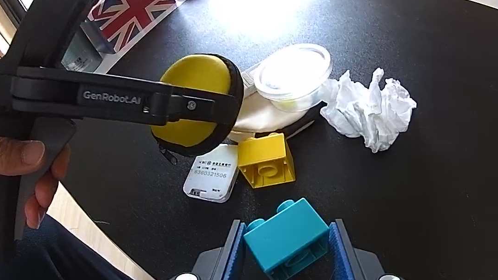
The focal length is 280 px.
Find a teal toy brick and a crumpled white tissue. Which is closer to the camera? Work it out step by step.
Teal toy brick: at (288, 245), depth ≈ 10.8 cm
Crumpled white tissue: at (371, 111), depth ≈ 16.5 cm
Comparison: 10.8 < 16.5
Closer to the camera: teal toy brick
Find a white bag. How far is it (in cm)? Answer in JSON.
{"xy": [260, 118], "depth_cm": 21.1}
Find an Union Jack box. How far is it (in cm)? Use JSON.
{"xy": [133, 8], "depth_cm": 39.7}
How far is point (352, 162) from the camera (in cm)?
19.4
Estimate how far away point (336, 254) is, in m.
0.102
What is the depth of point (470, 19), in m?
0.260
